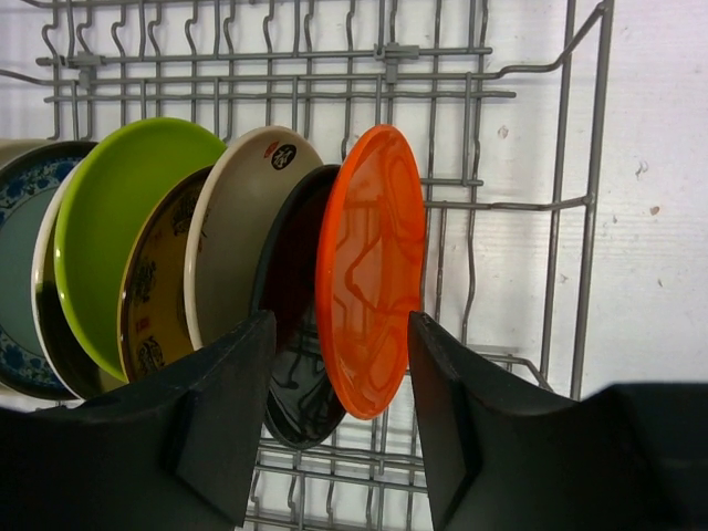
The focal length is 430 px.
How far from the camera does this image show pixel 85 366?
200 mm

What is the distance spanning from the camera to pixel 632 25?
0.263 metres

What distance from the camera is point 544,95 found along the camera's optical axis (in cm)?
27.5

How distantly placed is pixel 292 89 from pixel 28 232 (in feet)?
0.598

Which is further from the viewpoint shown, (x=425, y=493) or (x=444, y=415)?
(x=425, y=493)

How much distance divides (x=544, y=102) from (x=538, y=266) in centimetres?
10.5

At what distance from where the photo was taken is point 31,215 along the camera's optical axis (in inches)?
8.98

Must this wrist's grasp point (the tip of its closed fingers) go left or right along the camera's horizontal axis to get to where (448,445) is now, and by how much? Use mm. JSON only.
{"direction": "right", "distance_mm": 23}

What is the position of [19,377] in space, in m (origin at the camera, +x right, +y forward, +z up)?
(-0.173, 0.219, -0.055)

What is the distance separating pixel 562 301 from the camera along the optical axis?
28.3 cm

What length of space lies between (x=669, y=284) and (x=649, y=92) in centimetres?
12.1

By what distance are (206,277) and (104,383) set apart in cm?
8.8

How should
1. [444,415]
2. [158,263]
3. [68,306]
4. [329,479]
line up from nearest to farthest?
[444,415]
[68,306]
[158,263]
[329,479]

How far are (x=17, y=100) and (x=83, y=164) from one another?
22.5 centimetres

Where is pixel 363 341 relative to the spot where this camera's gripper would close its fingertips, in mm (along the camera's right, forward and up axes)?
(9, 53, -16)

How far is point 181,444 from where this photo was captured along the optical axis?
70 millimetres

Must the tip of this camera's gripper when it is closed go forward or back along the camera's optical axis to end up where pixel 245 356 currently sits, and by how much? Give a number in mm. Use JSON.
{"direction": "back", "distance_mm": 42}

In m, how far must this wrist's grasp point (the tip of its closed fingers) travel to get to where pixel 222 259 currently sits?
0.069

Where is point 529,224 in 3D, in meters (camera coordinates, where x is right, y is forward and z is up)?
(0.113, 0.283, 0.031)

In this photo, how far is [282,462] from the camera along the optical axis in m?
0.322

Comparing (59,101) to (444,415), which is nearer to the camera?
(444,415)

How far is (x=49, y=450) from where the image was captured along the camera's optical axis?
4.5 cm

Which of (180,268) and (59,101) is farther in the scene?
(59,101)

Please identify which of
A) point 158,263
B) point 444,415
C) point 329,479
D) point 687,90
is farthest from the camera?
point 329,479

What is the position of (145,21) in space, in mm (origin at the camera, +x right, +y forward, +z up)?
(-154, 311, 182)

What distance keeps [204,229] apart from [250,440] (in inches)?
3.68

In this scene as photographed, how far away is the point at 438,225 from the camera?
0.952 ft
